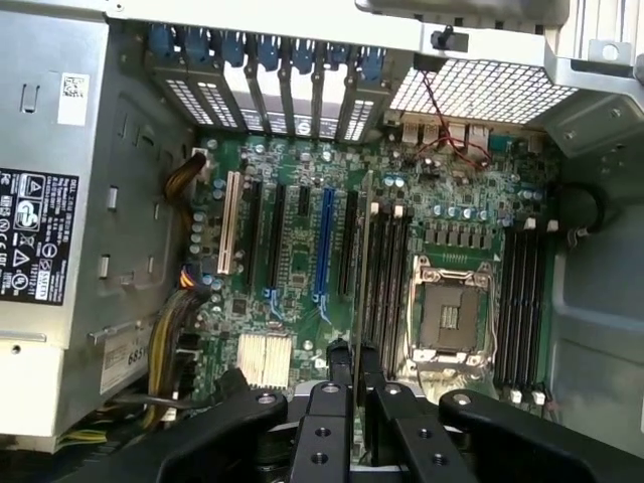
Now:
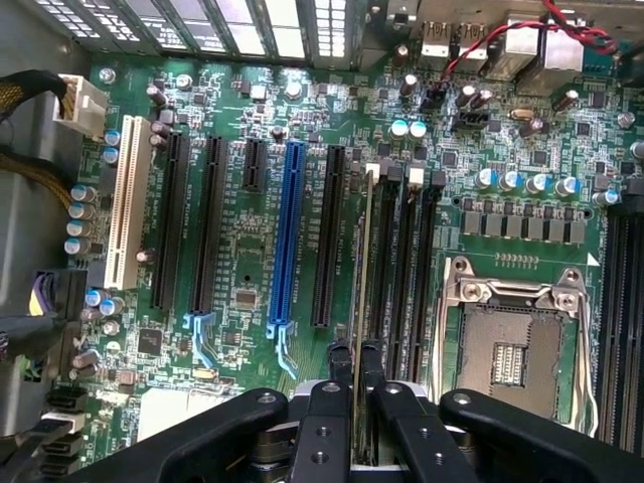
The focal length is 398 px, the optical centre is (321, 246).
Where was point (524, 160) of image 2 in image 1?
[459, 200]
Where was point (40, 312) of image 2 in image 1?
[193, 285]
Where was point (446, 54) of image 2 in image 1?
[415, 141]
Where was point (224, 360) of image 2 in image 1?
[285, 317]
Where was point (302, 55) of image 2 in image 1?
[333, 135]
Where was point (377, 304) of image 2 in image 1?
[376, 282]
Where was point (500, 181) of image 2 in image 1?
[445, 212]
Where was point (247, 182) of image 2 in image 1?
[300, 211]
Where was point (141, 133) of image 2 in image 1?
[239, 182]
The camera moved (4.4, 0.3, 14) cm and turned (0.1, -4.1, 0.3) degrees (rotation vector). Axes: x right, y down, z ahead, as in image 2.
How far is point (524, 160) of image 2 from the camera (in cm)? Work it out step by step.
In image 1: (459, 200)
Lens distortion: small
Without the rotation = (459, 200) rotated by (-0.1, 4.1, -0.3) degrees = (491, 199)
Parallax in y = 199 - 160 = 39 px
Pixels from centre = 199 - 246 = -47 px
Depth = (focal length * move down - pixels from centre * move ahead) / parallax = (398 * 0.3 - (-47) * 14) / 39 = (119.4 - (-658)) / 39 = 777.4 / 39 = 19.9 cm
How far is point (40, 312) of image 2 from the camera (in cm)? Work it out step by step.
In image 1: (193, 285)
Lens distortion: small
Without the rotation = (193, 285) rotated by (-0.1, 4.1, -0.3) degrees = (224, 285)
Parallax in x = 224 - 40 = 184 px
Pixels from centre = 224 - 321 = -97 px
Depth = (focal length * move right - pixels from centre * move ahead) / parallax = (398 * 4.4 - (-97) * 14) / 184 = (1751.2 - (-1358)) / 184 = 3109.2 / 184 = 16.9 cm
